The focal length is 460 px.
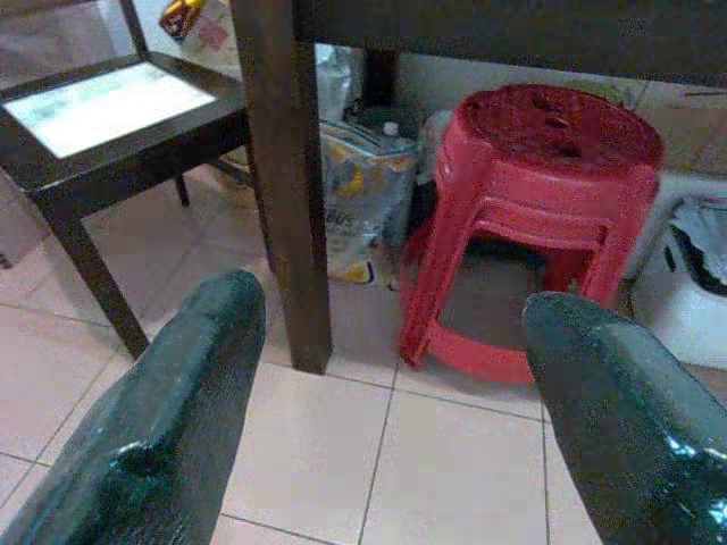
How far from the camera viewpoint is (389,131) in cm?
97.6

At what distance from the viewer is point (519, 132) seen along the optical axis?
643 millimetres

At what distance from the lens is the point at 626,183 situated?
583mm

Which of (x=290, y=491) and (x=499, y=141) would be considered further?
(x=290, y=491)

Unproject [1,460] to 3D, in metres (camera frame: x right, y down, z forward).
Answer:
(-0.610, 0.316, 0.768)

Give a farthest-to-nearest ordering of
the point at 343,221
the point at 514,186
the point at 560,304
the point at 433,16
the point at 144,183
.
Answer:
the point at 343,221, the point at 144,183, the point at 514,186, the point at 433,16, the point at 560,304

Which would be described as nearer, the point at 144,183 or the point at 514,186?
the point at 514,186

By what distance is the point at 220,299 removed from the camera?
0.08 meters

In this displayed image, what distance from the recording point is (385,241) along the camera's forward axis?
1024mm

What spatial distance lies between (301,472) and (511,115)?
2.171ft

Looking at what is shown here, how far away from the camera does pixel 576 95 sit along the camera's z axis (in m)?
0.73

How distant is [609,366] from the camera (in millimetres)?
71

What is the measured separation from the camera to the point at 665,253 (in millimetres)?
915

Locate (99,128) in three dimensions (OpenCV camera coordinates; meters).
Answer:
(-0.419, -0.222, 0.717)

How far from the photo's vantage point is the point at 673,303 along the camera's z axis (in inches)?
33.70

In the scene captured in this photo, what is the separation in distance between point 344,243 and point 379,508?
0.52 m

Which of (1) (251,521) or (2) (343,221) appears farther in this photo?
(2) (343,221)

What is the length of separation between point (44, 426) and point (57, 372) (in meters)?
0.11

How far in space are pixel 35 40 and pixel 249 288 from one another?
4.090ft

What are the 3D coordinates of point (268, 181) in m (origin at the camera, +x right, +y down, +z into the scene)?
(-0.124, -0.113, 0.580)

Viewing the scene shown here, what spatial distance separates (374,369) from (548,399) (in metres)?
0.84

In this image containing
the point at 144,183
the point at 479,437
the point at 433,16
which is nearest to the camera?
the point at 433,16

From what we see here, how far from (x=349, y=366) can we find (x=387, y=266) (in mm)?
250
